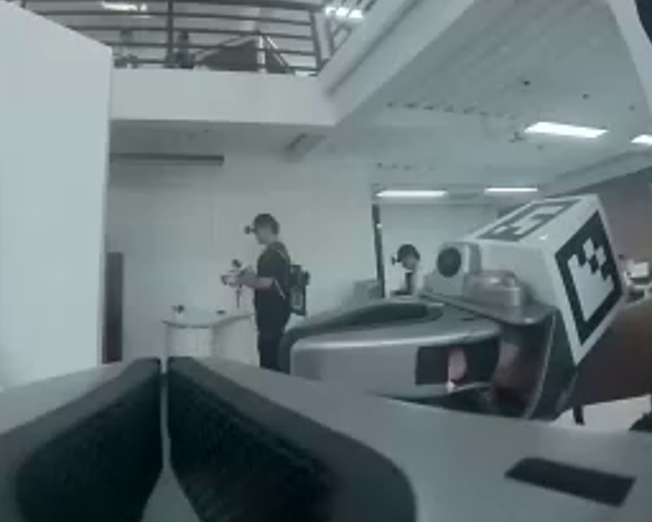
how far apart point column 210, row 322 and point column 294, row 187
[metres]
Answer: 1.877 m
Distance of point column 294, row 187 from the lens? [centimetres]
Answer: 441.5 cm
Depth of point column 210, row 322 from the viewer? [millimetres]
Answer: 3306 mm
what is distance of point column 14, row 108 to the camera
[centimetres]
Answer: 99.6 cm
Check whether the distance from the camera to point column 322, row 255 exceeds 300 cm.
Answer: Yes
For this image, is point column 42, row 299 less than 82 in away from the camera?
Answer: Yes
